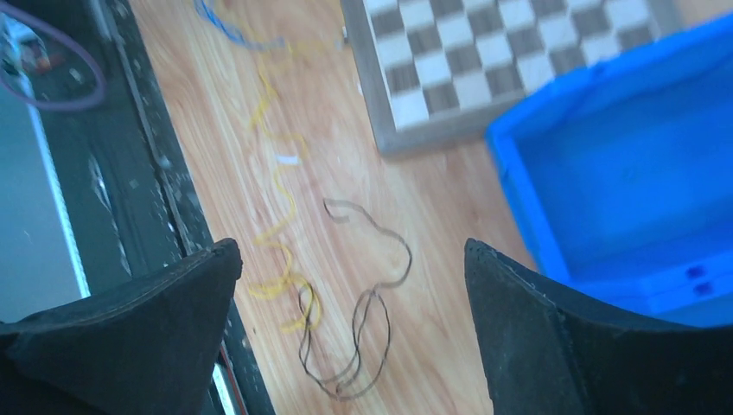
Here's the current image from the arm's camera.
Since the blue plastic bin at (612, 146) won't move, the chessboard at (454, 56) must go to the right in the image to meet it.
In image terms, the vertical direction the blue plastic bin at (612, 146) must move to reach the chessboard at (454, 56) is up.
